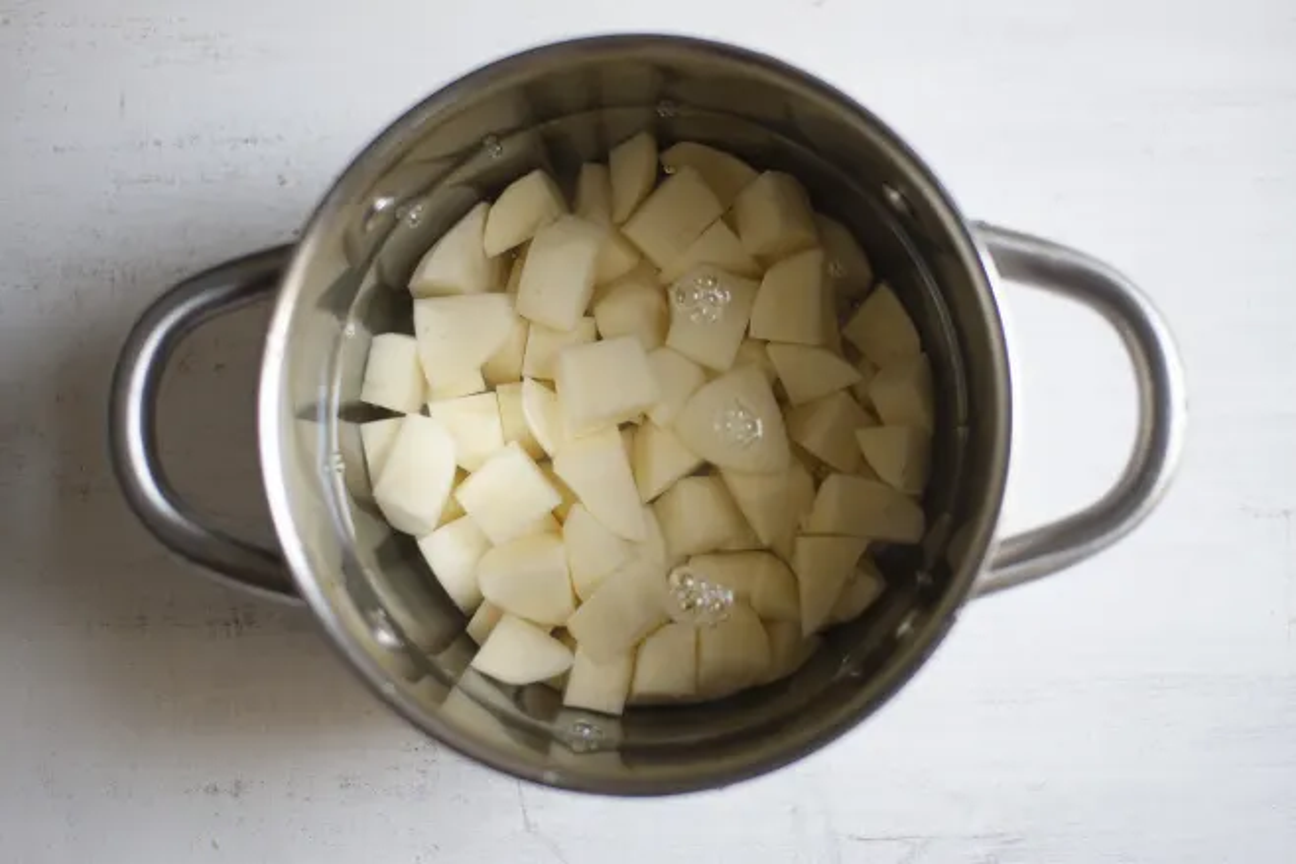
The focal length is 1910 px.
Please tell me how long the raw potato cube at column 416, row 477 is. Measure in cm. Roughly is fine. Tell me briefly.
4 cm end to end.

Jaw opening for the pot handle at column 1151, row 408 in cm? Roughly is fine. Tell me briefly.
Roughly 8 cm.

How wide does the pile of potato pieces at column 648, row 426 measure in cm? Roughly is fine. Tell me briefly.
About 18 cm across.

